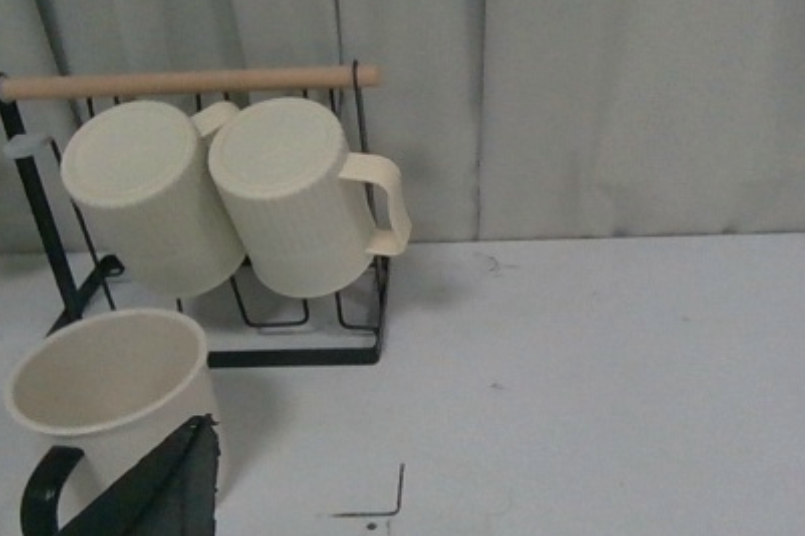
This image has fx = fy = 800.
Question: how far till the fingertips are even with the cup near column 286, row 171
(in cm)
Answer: about 31.0 centimeters

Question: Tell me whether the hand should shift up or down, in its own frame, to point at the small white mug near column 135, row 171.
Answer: down

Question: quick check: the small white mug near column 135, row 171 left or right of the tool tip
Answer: left

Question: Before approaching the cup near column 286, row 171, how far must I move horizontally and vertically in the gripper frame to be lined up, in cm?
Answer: 9.9 centimeters to the left, then 11.2 centimeters down

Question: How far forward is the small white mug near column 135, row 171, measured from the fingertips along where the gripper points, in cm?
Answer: about 31.1 centimeters

